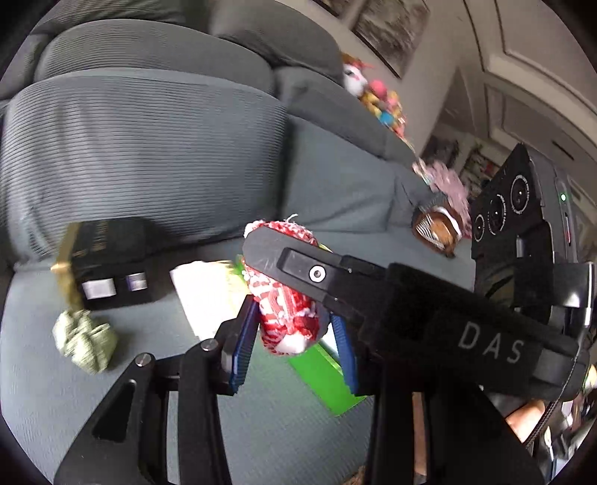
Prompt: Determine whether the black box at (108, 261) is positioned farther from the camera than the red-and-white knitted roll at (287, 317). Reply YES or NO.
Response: YES

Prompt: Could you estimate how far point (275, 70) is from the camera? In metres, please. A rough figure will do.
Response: 0.58 metres

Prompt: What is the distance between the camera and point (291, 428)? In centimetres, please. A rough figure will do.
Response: 20 centimetres

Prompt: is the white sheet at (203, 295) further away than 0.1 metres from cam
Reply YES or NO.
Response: YES

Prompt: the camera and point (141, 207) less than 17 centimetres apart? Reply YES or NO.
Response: NO

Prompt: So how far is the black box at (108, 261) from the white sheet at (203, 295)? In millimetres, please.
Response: 137 millimetres

